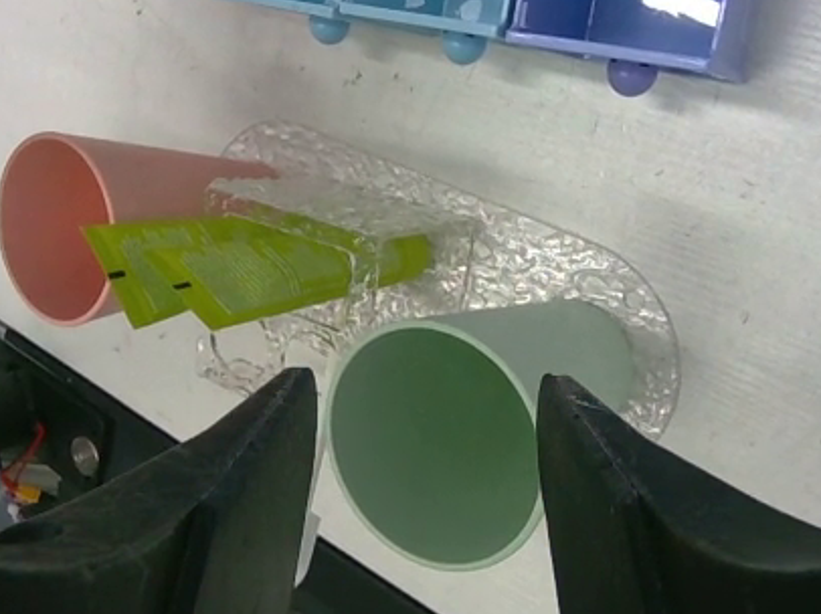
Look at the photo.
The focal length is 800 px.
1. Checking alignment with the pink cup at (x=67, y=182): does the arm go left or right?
Left
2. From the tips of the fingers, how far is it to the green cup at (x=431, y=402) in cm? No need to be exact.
Roughly 18 centimeters
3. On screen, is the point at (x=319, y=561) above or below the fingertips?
Below
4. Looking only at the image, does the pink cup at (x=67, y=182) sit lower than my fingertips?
No
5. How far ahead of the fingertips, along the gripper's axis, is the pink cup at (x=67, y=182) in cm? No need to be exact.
Roughly 21 centimeters
